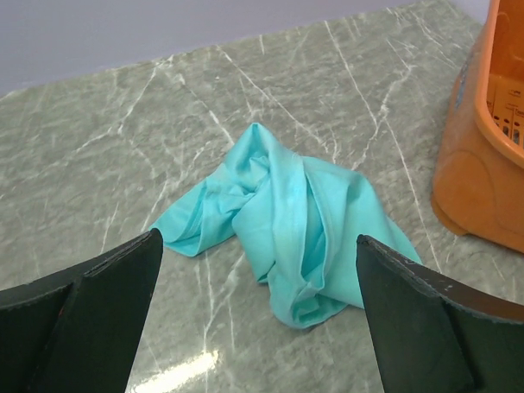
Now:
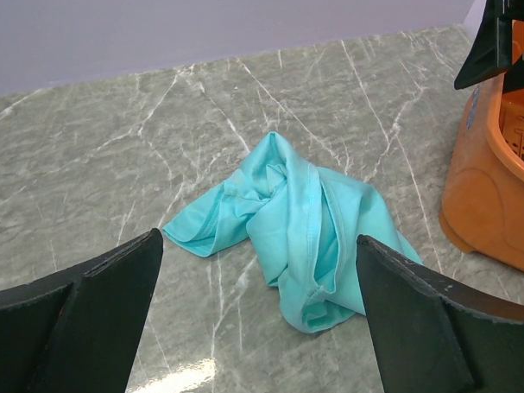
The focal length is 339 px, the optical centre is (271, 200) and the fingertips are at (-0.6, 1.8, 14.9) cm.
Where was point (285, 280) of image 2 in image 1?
[274, 276]
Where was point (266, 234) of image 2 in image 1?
[252, 230]
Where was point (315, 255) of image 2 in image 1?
[302, 250]
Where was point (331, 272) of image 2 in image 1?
[319, 267]
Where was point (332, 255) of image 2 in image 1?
[320, 249]
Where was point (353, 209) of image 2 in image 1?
[340, 199]
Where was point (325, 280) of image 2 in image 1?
[314, 275]
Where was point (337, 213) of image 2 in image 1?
[323, 205]
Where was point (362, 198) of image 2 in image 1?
[349, 187]
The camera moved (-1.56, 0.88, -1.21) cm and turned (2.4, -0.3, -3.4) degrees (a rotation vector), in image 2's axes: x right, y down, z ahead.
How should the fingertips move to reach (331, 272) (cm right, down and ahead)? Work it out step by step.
In image 1: (319, 267)
Lens distortion: small
With the camera's turn undone = (319, 267) rotated by (-2.4, 0.3, 3.4) degrees = (317, 285)
Shift in x = 317 − 331 = -14 px
Pixels from centre = 317 − 271 = 46 px
Depth = (focal length × move right − pixels from centre × move ahead) / shift = (339 × (-1.56) − 46 × (-1.21)) / (-14) = (-528.84 − (-55.66)) / (-14) = -473.18 / (-14) = 33.8 cm
Right of the camera = (x − centre x) × depth / focal length = (331 − 271) × 33.8 / 339 = 6.0 cm
Down from the camera = (y − centre y) × depth / focal length = (272 − 200) × 33.8 / 339 = 7.2 cm
From the fingertips = (right, down, depth) − fingertips = (6.0, 7.2, 33.8) − (-0.6, 1.8, 14.9) = (6.6, 5.4, 18.9) cm
Between the fingers? no
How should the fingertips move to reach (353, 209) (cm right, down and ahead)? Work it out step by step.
In image 1: (340, 199)
Lens distortion: small
With the camera's turn undone = (340, 199) rotated by (-2.4, 0.3, 3.4) degrees = (341, 217)
Shift in x = 341 − 353 = -12 px
Pixels from centre = 341 − 271 = 70 px
Depth = (focal length × move right − pixels from centre × move ahead) / shift = (339 × (-1.56) − 70 × (-1.21)) / (-12) = (-528.84 − (-84.7)) / (-12) = -444.14 / (-12) = 37.0 cm
Right of the camera = (x − centre x) × depth / focal length = (353 − 271) × 37.0 / 339 = 8.9 cm
Down from the camera = (y − centre y) × depth / focal length = (209 − 200) × 37.0 / 339 = 1.0 cm
From the fingertips = (right, down, depth) − fingertips = (8.9, 1.0, 37.0) − (-0.6, 1.8, 14.9) = (9.5, -0.8, 22.1) cm
Between the fingers? no
